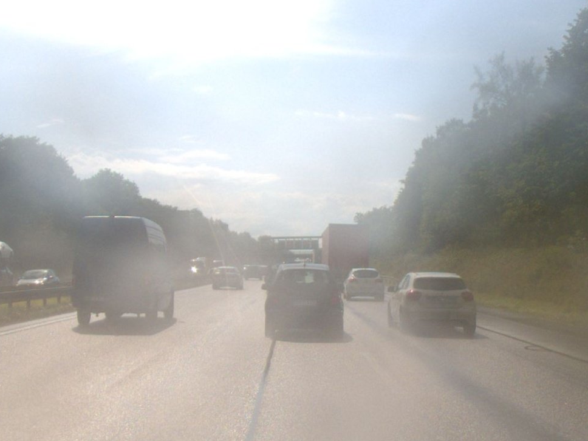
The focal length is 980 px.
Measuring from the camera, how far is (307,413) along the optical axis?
10310 mm

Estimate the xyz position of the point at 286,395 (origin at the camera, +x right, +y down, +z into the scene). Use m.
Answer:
(-0.09, 2.00, 11.69)

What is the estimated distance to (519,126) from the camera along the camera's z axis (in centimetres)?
6978

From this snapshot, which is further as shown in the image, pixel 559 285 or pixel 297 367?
pixel 559 285

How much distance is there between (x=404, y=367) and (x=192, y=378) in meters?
3.57

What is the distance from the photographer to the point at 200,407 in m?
10.5

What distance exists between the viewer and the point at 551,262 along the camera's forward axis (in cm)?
4833

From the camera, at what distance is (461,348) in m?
18.8

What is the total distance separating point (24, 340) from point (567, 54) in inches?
1802

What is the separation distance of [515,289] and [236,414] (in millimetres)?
41387

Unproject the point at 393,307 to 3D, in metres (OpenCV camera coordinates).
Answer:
(2.55, 2.12, 24.96)

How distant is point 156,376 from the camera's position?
45.7 ft

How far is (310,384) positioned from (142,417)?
334 centimetres

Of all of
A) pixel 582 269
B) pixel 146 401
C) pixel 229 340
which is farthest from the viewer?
pixel 582 269

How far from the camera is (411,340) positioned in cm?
2071

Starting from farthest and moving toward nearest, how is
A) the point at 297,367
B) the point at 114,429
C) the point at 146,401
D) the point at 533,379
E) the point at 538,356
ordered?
1. the point at 538,356
2. the point at 297,367
3. the point at 533,379
4. the point at 146,401
5. the point at 114,429

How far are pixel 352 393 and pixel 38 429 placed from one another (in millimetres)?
4069

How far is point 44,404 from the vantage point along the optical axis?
1073 centimetres

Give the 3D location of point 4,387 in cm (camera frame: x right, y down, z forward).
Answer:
(-363, 199, 1228)

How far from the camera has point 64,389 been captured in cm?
1235

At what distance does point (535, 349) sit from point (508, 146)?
50.7 m

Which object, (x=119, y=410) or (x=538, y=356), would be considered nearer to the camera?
(x=119, y=410)

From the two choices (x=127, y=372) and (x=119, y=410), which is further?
(x=127, y=372)
